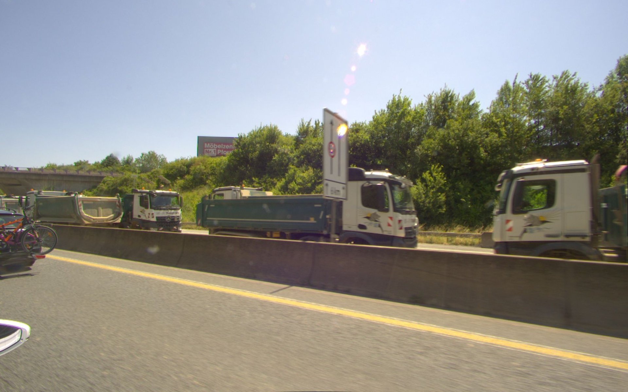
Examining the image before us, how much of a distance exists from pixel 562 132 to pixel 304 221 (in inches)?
1142

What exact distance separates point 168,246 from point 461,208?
2308 cm

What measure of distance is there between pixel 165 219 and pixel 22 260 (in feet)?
46.6

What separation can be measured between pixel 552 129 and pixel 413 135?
12.4 metres

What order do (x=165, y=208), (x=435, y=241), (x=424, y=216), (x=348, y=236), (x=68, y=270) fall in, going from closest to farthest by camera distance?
(x=68, y=270) < (x=348, y=236) < (x=165, y=208) < (x=435, y=241) < (x=424, y=216)

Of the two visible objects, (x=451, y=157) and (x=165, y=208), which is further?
(x=451, y=157)

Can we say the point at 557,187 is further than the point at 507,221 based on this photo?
No

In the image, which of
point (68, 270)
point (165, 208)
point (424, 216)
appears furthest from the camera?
point (424, 216)

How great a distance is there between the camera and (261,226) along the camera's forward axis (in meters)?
11.9

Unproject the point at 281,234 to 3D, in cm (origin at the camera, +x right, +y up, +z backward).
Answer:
(-128, -123, -1248)

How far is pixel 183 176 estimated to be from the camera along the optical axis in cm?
5976

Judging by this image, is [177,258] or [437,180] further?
[437,180]

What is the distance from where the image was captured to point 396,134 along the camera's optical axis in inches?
1349

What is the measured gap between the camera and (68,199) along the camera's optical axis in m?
19.0

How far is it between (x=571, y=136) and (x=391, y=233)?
2755 cm

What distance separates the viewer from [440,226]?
85.5ft

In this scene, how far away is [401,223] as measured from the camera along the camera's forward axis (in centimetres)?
948

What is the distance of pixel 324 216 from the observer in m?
10.6

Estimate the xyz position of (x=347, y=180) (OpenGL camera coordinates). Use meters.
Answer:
(0.84, 0.52, -8.30)

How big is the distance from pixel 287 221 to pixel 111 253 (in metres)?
5.59

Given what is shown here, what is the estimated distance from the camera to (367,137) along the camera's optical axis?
37.5 m

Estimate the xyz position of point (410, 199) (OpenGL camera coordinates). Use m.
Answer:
(3.15, 0.07, -10.52)

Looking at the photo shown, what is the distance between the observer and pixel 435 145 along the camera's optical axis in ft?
96.0
